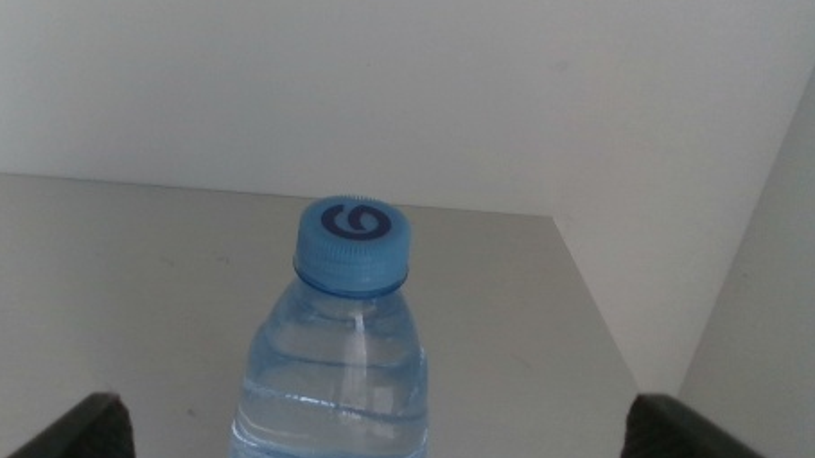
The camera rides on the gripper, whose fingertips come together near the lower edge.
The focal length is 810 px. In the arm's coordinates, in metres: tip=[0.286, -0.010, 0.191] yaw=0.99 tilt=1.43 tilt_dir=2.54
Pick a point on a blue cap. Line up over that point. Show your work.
Blue cap: at (350, 259)
Spot straight below the gripper: below the image
Offset right in the image ≈ -0.001 m
Offset up in the image ≈ 0.090 m
Image right, in the arm's axes = (cos(yaw), sin(yaw)) = (cos(0.99), sin(0.99)) = (0.549, 0.836)
Image up, in the arm's axes = (-sin(yaw), cos(yaw)) = (-0.836, 0.549)
Move = offset right × image right + offset up × image up = -0.001 × (0.549, 0.836) + 0.090 × (-0.836, 0.549) = (-0.076, 0.049) m
New position = tip + move = (0.286, -0.010) + (-0.076, 0.049) = (0.210, 0.039) m
Distance to move = √((-0.076)² + 0.049²) = 0.090 m
Lined up before moving (within 0.02 m)? 0.090 ≥ 0.02, so no
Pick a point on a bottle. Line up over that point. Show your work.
Bottle: at (327, 440)
Spot straight below the gripper: below the image
Offset right in the image ≈ 0.000 m
Offset up in the image ≈ 0.087 m
Image right, in the arm's axes = (cos(yaw), sin(yaw)) = (cos(0.99), sin(0.99)) = (0.549, 0.836)
Image up, in the arm's axes = (-sin(yaw), cos(yaw)) = (-0.836, 0.549)
Move = offset right × image right + offset up × image up = 0.000 × (0.549, 0.836) + 0.087 × (-0.836, 0.549) = (-0.073, 0.048) m
New position = tip + move = (0.286, -0.010) + (-0.073, 0.048) = (0.213, 0.038) m
Distance to move = √((-0.073)² + 0.048²) = 0.087 m
Lined up before moving (within 0.02 m)? 0.087 ≥ 0.02, so no
